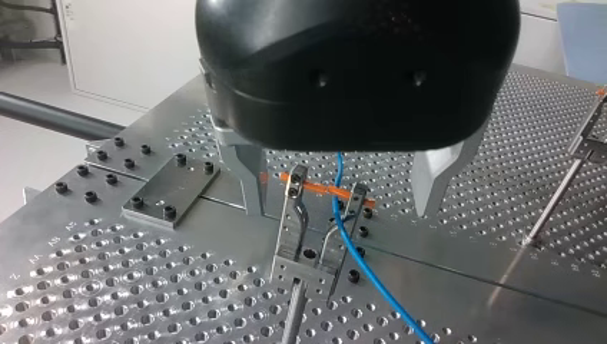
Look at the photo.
Which lies at the greater depth: point x=46, y=197 or the clip located at x=298, y=215?
point x=46, y=197
What's the camera depth reading for point x=531, y=231, in cm? Roughly is fine.
44
I'd like the distance from the camera to point x=65, y=192. (in cm) Roughly is fine.
39
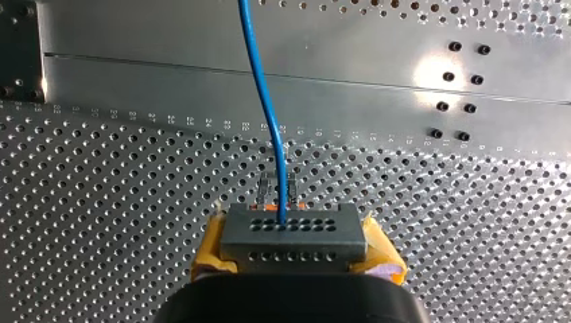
What's the camera depth reading for the perforated table located at x=101, y=202, in cm? Roughly is fine.
46
I'd like the distance from the camera to point x=511, y=299. (in cm) Roughly is fine.
51
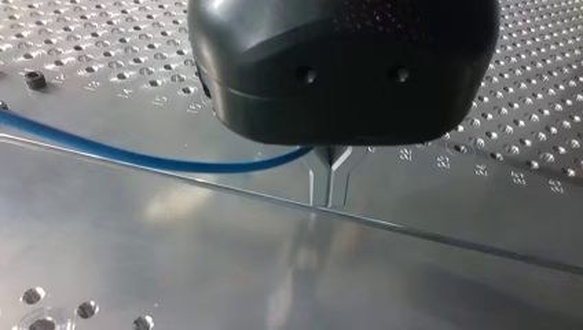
What's the camera depth reading for point x=160, y=305, in cm? Roughly is fine.
15
I'd like the distance from the camera to point x=145, y=173. (in cm) Roughly is fine.
19
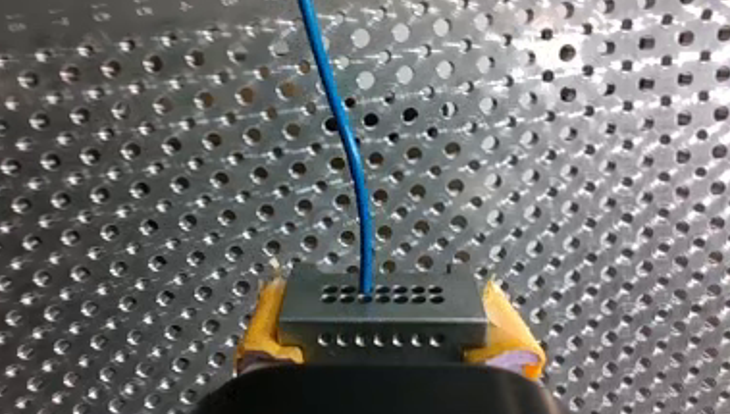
What's the camera depth reading for point x=237, y=326, in cm? Roughly is fine.
32
I'd like the distance from the camera to point x=413, y=214. (in cm) Roughly is fine.
31
